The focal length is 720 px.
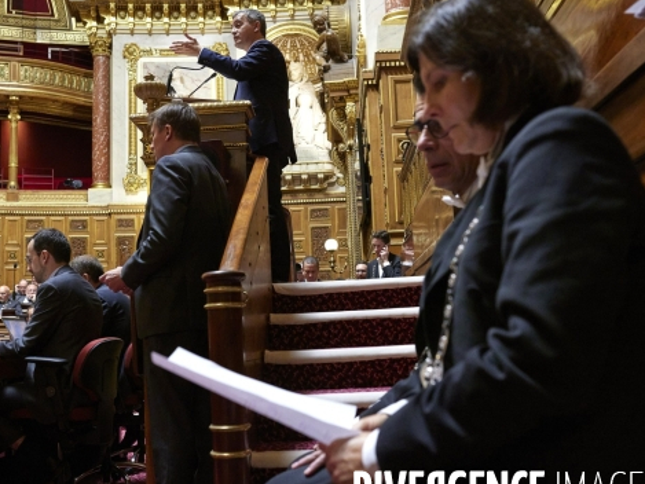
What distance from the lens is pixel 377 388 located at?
3.05 meters

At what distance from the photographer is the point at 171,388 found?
268 cm

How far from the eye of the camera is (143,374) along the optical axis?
300 cm

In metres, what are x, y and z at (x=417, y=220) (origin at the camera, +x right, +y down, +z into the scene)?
(0.73, -0.16, 5.62)

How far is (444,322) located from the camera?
1.10m

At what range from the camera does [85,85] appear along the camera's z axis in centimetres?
1859

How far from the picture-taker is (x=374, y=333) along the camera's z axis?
10.9 ft

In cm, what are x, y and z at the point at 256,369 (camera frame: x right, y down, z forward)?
(-27, 51, 290)

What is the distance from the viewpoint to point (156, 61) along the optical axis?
16.3 m

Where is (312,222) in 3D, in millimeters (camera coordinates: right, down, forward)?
(-207, -427, 15468)

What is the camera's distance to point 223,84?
52.4 feet

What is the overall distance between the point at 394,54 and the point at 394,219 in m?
1.62

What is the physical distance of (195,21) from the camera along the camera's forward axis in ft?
54.6

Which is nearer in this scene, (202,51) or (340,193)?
(202,51)

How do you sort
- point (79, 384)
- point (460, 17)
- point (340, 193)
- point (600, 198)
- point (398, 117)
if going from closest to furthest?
1. point (600, 198)
2. point (460, 17)
3. point (79, 384)
4. point (398, 117)
5. point (340, 193)

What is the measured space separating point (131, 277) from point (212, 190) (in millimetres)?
495

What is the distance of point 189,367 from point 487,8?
708 millimetres

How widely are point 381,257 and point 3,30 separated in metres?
15.7

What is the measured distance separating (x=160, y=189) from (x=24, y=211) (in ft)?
49.7

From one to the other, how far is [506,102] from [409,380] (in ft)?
1.92

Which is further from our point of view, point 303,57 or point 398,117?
point 303,57

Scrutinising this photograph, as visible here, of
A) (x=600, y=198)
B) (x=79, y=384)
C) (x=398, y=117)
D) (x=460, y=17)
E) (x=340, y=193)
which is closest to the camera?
(x=600, y=198)

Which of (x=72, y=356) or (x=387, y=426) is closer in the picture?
(x=387, y=426)
